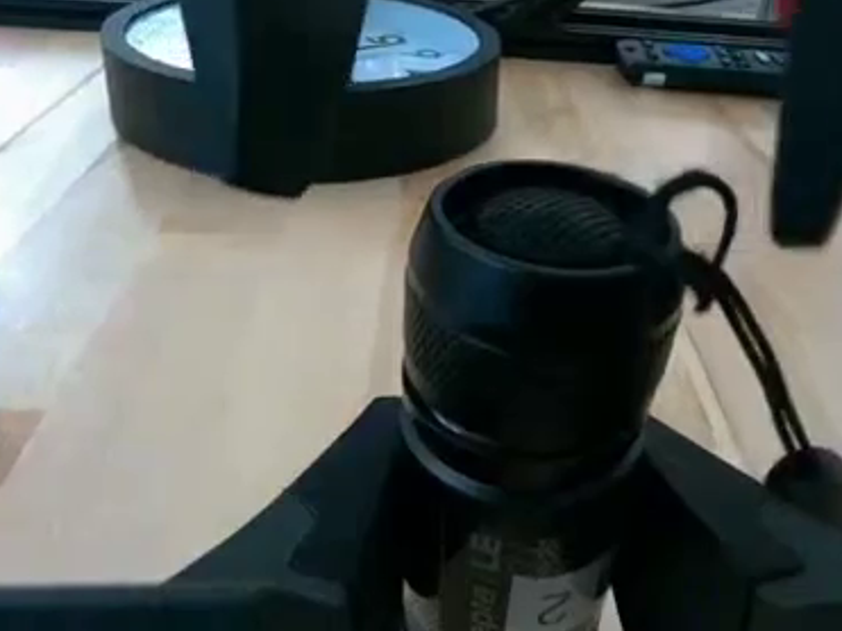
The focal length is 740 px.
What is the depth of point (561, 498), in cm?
7.8
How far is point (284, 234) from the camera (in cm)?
27.7
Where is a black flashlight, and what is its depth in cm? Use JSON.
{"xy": [536, 309], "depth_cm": 6.7}
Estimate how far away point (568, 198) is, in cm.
8.1
